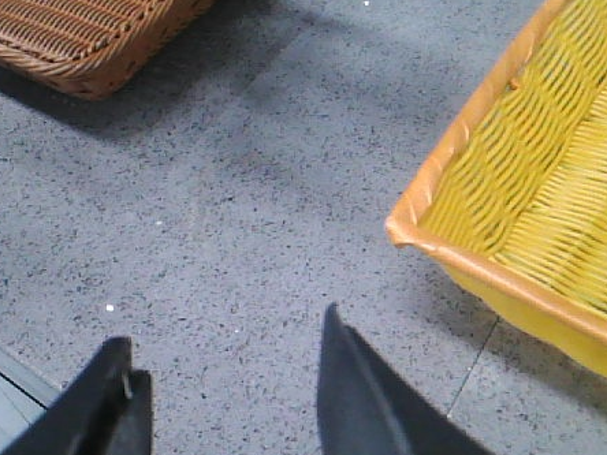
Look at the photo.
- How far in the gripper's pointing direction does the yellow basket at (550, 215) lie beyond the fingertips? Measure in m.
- 0.246 m or so.
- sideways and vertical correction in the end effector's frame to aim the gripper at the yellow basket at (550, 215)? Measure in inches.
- The sideways and vertical offset from the gripper's axis to the yellow basket at (550, 215) is 6.9 in to the right and 2.7 in down.
